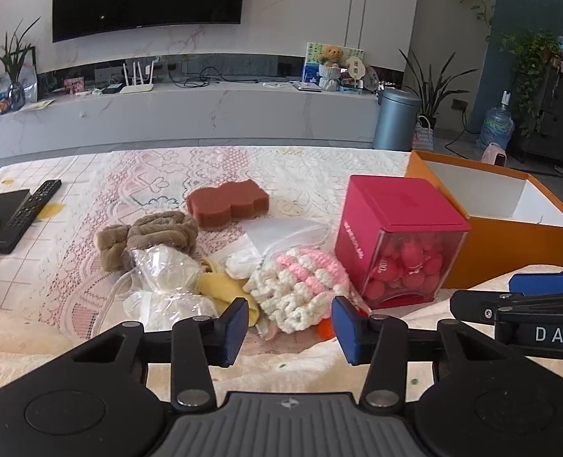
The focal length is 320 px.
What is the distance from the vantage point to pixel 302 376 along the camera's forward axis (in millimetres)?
216

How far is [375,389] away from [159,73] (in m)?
2.112

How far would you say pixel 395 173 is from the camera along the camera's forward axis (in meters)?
0.692

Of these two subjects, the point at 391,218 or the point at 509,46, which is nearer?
the point at 391,218

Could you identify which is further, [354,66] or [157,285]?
[354,66]

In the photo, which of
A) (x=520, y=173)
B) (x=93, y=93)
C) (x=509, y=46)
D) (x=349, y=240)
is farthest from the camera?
(x=509, y=46)

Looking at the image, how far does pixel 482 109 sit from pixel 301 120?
1.693 metres

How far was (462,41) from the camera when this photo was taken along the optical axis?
188.1 centimetres

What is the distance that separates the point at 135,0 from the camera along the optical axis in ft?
4.462

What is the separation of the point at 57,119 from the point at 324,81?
1676 mm

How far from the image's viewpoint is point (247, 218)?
0.494 meters

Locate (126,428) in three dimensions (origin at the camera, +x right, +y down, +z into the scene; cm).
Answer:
(-3.1, 3.9, 4.9)

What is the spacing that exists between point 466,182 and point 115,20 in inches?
76.37

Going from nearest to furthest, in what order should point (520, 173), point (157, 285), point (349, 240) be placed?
1. point (157, 285)
2. point (349, 240)
3. point (520, 173)

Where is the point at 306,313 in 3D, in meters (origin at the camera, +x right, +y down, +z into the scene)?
(0.022, 0.074, 0.275)

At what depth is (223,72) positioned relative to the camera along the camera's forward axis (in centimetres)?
185.3

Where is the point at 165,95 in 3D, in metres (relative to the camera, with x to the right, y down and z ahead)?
(-0.653, -0.744, 1.626)

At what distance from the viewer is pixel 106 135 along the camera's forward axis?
166.4cm

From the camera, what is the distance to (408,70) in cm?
199.7

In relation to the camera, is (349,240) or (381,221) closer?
(381,221)

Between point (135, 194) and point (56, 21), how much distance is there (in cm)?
178.7

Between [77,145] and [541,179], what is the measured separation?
343.1 centimetres

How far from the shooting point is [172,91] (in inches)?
63.73
